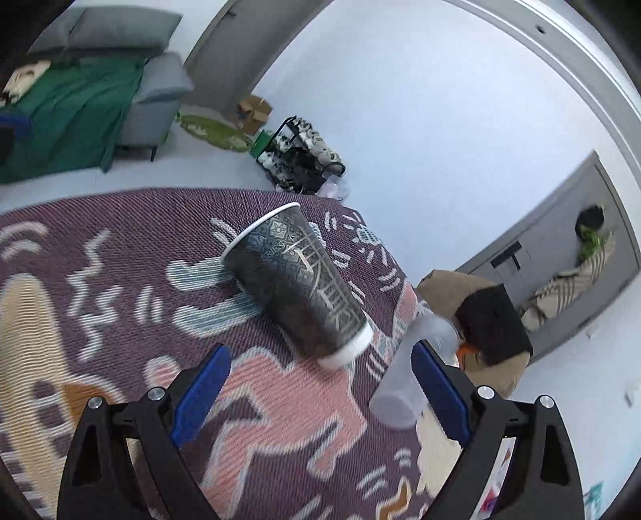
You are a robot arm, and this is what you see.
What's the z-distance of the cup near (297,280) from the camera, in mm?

186 mm.

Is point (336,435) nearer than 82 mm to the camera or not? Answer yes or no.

No.

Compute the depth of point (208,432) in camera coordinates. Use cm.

13.1 cm.

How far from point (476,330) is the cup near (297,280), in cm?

81.8 cm.

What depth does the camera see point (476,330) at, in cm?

73.4 cm.

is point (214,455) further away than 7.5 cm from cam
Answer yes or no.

Yes.

